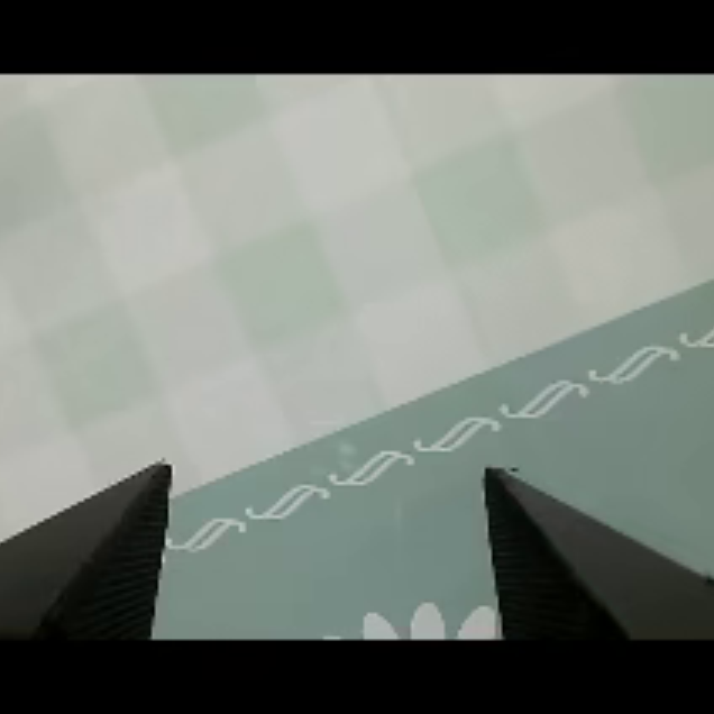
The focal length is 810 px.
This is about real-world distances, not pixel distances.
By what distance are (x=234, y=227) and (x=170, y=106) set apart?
50 millimetres

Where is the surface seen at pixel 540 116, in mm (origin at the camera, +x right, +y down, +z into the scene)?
(66, -87, 293)

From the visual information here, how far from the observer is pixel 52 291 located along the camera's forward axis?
30.4 centimetres

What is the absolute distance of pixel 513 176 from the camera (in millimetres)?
296

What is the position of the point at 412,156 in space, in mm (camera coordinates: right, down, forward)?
(20, -73, 296)

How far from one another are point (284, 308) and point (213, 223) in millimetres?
41

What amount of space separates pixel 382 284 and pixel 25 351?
0.454ft

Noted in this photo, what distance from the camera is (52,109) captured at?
298 millimetres

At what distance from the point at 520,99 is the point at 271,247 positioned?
10.4cm

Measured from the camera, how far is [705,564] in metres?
0.31

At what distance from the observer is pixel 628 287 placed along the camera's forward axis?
29.9 cm

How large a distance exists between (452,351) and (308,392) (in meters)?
0.06

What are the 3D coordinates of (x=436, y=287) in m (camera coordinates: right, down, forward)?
(0.029, -0.026, 0.300)

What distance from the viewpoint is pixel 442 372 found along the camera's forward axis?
0.30m

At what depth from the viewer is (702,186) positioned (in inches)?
11.60

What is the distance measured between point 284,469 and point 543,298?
11.6cm

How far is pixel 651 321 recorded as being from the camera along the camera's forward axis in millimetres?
300

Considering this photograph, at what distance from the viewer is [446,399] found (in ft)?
1.00
